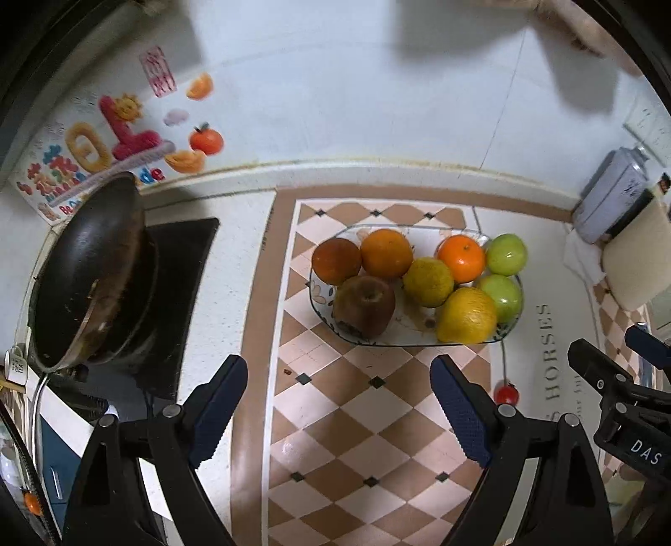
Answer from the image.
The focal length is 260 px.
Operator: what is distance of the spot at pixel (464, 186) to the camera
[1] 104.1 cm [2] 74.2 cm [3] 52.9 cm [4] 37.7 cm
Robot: [4] 37.7 cm
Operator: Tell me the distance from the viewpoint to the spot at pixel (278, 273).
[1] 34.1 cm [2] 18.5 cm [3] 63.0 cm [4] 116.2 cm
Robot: [1] 34.1 cm
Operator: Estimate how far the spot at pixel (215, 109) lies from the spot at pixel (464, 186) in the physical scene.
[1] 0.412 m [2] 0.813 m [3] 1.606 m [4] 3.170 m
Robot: [1] 0.412 m
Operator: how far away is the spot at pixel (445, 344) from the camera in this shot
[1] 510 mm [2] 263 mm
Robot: [2] 263 mm
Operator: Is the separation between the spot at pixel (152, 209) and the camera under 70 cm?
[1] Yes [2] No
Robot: [1] Yes
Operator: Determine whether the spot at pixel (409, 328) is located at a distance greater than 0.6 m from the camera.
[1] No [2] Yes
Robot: [1] No
